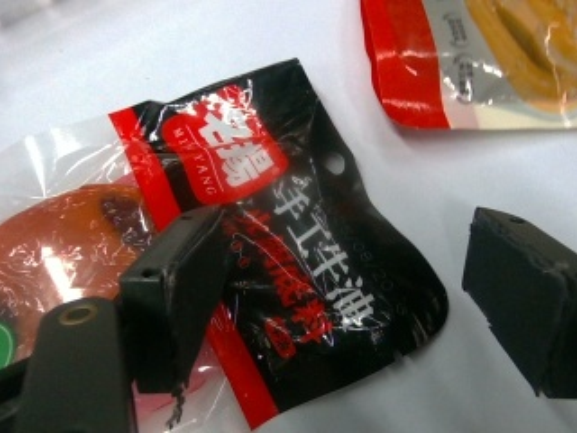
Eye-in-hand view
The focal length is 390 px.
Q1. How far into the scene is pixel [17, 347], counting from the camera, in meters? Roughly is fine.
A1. 0.09

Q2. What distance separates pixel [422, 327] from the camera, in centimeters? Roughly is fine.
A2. 10

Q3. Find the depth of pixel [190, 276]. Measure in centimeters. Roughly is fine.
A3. 7

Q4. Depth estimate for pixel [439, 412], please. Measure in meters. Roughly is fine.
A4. 0.10

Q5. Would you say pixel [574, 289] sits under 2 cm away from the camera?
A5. No

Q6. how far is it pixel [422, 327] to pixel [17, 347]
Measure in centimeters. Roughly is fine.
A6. 10

